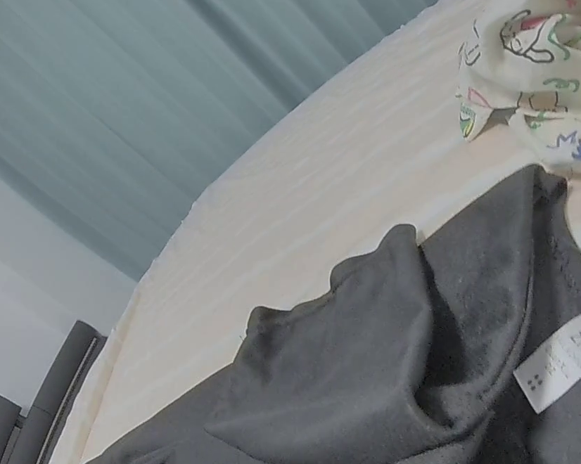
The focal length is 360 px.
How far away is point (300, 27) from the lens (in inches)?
54.96

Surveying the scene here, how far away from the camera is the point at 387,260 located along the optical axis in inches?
6.82

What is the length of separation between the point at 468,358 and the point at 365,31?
58.27 inches

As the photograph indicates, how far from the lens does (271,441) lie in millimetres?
141

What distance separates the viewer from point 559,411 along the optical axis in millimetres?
77

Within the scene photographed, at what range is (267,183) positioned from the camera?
0.620m

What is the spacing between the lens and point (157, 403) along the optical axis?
0.346 meters

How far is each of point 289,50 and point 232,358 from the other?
1.442 metres

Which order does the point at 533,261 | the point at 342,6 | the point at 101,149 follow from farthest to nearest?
the point at 101,149
the point at 342,6
the point at 533,261

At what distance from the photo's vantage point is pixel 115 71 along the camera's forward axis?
1.742m

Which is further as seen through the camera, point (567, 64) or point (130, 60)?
point (130, 60)

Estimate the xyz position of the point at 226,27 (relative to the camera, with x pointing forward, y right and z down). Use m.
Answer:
(1.479, -0.290, -0.830)

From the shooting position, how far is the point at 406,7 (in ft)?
4.046

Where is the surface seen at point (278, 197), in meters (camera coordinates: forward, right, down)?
(0.501, -0.017, -0.045)

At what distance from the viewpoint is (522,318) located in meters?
0.095

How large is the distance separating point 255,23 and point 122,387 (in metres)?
1.391

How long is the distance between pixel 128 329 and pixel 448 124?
773 mm

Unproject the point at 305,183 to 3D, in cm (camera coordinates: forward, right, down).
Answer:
(45.3, 1.7, -5.8)

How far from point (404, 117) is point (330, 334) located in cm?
26.7

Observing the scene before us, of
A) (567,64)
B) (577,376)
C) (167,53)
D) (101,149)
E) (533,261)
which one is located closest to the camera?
(577,376)

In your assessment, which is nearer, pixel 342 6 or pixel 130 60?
pixel 342 6

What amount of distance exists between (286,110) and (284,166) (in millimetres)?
1076

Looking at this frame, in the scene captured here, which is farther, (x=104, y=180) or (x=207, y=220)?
(x=104, y=180)
